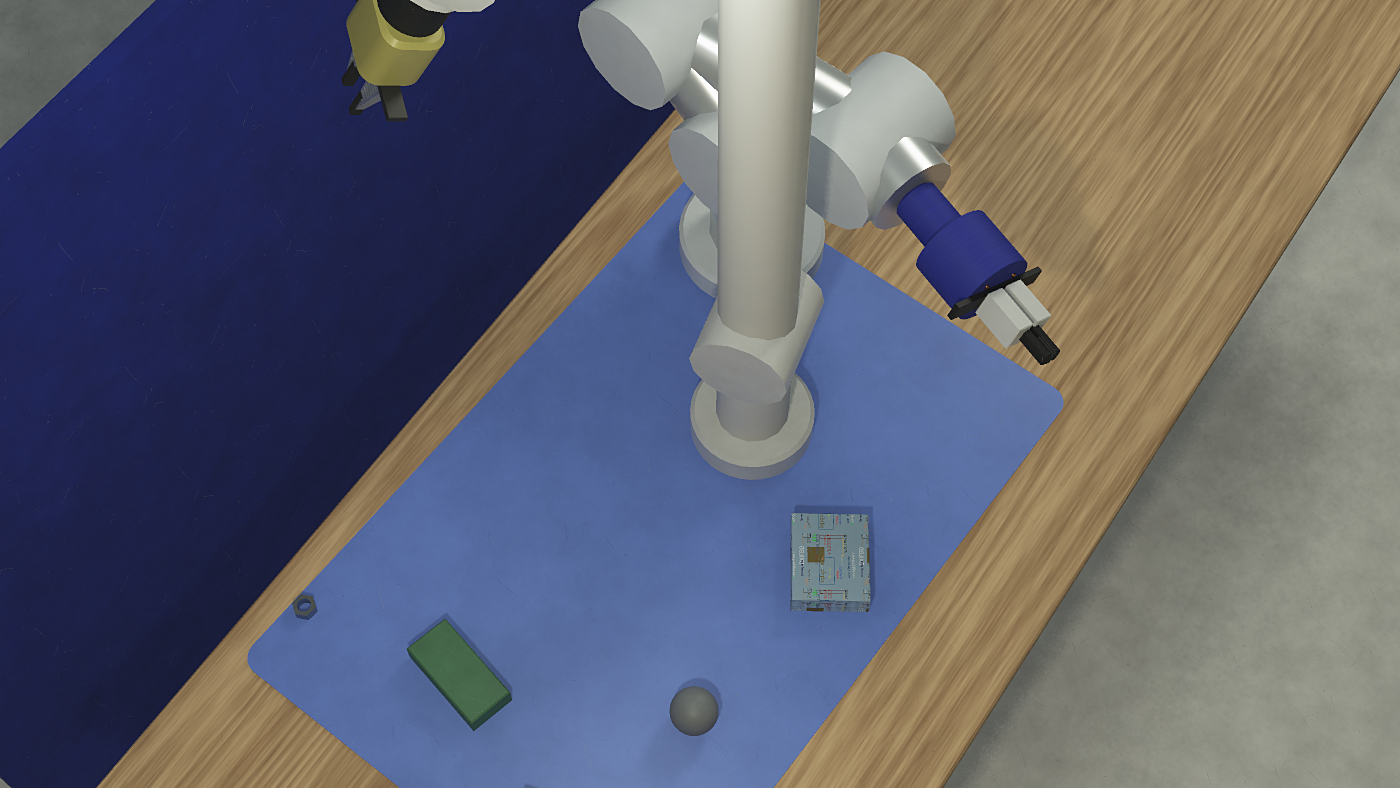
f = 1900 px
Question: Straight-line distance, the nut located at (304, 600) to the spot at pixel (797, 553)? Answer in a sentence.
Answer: The distance separating the nut located at (304, 600) and the spot at pixel (797, 553) is roughly 1.5 ft.

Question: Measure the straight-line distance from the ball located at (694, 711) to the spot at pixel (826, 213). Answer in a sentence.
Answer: A straight line from the ball located at (694, 711) to the spot at pixel (826, 213) would be 1.5 ft long.

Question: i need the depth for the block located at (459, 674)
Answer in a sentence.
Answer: The block located at (459, 674) has a depth from the camera of 5.5 ft.

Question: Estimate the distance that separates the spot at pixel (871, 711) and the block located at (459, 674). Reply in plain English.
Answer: Straight-line distance, the spot at pixel (871, 711) to the block located at (459, 674): 1.2 ft.

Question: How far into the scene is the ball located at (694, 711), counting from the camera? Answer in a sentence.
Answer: Judging by eye, the ball located at (694, 711) is 5.3 ft from the camera.

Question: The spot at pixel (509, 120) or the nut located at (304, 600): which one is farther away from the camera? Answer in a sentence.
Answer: Measured from the camera, the farther of the spot at pixel (509, 120) and the nut located at (304, 600) is the spot at pixel (509, 120).

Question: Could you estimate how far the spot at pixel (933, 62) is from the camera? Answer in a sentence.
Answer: From the lens, the spot at pixel (933, 62) is about 6.6 ft away.

